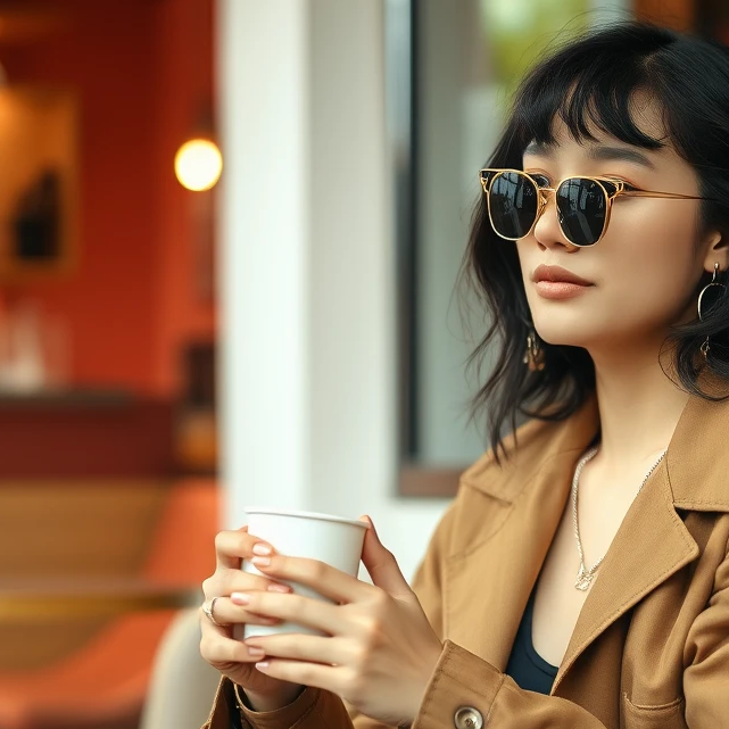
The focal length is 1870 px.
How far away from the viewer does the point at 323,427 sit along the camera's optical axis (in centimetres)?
406

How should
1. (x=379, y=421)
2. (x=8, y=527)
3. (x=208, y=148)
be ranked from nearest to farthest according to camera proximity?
1. (x=379, y=421)
2. (x=8, y=527)
3. (x=208, y=148)

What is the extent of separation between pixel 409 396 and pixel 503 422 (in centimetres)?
197

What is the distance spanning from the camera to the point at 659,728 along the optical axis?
5.01ft

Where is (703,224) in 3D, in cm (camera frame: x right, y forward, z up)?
(31, 171, 13)

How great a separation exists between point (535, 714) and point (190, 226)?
6.93m

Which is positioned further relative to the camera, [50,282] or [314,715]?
[50,282]

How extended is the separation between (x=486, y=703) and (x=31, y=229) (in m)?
7.24

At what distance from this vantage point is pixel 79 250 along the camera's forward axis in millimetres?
8721

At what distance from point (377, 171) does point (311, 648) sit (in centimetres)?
278

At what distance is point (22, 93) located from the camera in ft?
28.1

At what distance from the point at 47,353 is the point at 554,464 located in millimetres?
6902

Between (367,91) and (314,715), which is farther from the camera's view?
(367,91)

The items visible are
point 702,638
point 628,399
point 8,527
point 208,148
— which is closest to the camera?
point 702,638

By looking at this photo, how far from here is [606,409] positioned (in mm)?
1809

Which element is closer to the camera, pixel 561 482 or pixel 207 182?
pixel 561 482

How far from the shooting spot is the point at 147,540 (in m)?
6.17

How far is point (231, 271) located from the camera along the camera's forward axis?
4.52 m

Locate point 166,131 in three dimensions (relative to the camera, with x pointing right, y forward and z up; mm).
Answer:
(-914, 8667, 1078)

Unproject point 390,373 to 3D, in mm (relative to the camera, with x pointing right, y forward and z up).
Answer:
(57, 4047, -20)

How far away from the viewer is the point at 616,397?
1783 mm

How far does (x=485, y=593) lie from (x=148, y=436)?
15.6 feet

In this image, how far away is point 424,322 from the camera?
4.02 metres
